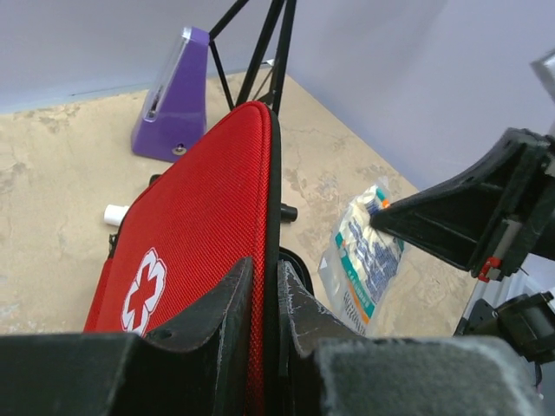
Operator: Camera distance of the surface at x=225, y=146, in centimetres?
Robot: 22.7 centimetres.
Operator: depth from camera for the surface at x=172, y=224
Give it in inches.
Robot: 9.1 inches.
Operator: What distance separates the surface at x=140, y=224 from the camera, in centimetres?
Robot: 28.3 centimetres.
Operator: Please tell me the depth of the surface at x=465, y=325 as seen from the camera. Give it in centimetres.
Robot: 58.9 centimetres.
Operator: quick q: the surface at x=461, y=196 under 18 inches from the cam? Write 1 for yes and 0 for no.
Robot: 1
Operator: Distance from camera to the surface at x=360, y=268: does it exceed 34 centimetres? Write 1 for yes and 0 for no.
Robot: 0
